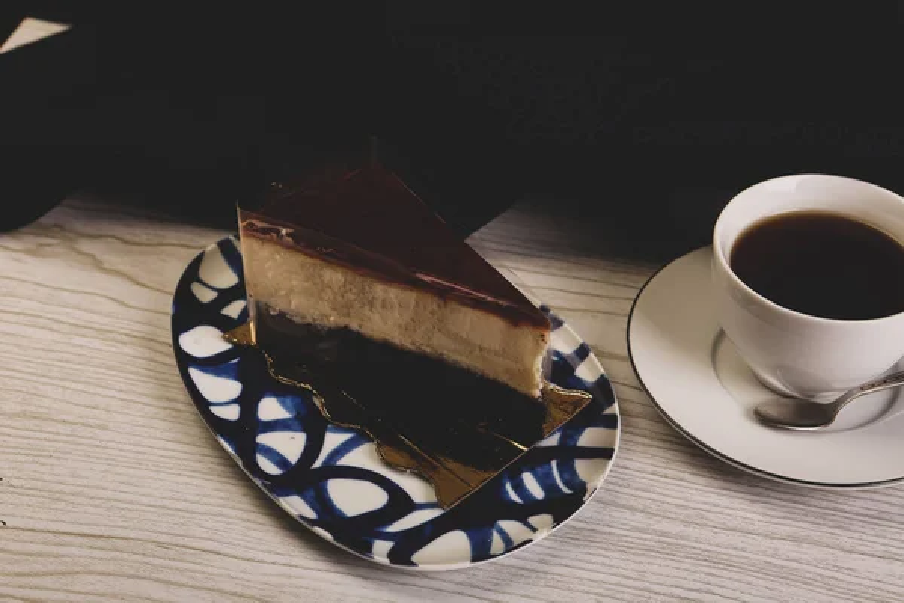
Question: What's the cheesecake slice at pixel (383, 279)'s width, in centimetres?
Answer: Roughly 6.7 cm.

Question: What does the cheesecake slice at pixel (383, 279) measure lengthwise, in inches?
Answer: close to 4.9 in

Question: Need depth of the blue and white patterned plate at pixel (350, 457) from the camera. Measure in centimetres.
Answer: It's roughly 51.7 cm from the lens.

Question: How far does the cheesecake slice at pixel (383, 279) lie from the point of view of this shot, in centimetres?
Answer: It's about 52.8 cm away.

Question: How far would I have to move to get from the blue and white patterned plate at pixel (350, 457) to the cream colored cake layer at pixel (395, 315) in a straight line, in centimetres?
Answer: About 5.7 cm.

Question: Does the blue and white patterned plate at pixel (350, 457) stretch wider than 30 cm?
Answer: no

